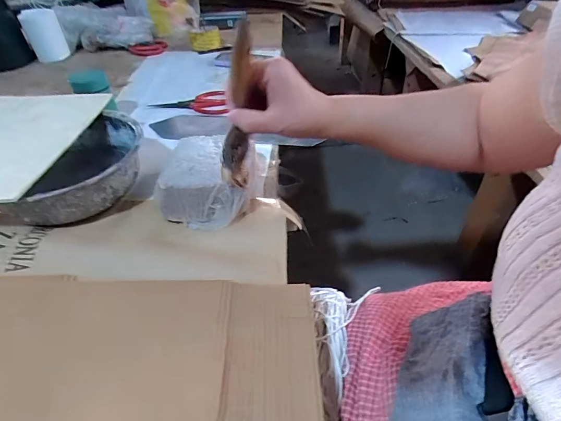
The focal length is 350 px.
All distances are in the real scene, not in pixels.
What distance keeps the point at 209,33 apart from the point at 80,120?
0.653 m

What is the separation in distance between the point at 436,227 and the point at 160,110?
111.7cm

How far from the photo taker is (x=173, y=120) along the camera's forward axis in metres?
0.713

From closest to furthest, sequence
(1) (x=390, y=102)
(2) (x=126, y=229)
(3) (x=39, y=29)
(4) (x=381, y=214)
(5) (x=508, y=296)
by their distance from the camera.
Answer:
(5) (x=508, y=296)
(1) (x=390, y=102)
(2) (x=126, y=229)
(3) (x=39, y=29)
(4) (x=381, y=214)

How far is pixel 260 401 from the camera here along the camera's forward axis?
0.293 meters

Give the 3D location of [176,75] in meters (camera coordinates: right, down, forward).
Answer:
(-0.272, -0.354, 0.924)

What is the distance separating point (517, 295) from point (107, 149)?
0.585 m

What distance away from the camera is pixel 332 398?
14.75 inches

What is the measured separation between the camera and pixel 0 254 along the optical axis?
16.68 inches

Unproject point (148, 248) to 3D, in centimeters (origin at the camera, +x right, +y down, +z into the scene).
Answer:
(-16.0, 4.6, 42.8)

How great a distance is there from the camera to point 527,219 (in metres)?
0.210

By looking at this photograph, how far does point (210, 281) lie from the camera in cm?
38.3

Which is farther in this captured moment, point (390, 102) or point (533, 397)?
point (390, 102)

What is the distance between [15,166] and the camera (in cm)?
44.7

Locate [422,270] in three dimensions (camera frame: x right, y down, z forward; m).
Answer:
(0.487, 0.207, 1.214)

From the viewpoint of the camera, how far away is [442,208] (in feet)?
4.674

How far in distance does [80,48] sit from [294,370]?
1.190 m

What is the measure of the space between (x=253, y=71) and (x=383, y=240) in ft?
3.901

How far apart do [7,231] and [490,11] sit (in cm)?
196.9

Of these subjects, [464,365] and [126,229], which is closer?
[464,365]

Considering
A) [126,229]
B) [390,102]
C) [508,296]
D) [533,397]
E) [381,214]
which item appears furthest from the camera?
[381,214]

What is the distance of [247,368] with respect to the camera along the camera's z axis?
310 mm

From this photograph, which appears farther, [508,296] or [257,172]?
[257,172]
